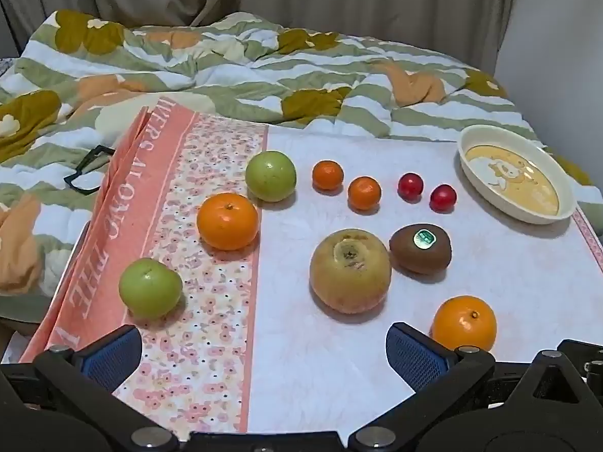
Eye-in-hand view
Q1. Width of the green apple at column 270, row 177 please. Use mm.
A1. Something like 53 mm.

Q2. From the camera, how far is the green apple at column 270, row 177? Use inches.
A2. Roughly 15.2 in.

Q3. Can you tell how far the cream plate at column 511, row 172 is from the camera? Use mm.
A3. The camera is 467 mm from the cream plate at column 511, row 172.

